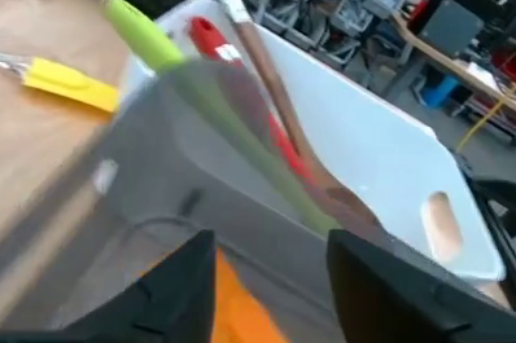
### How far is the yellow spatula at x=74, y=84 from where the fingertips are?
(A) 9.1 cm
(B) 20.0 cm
B

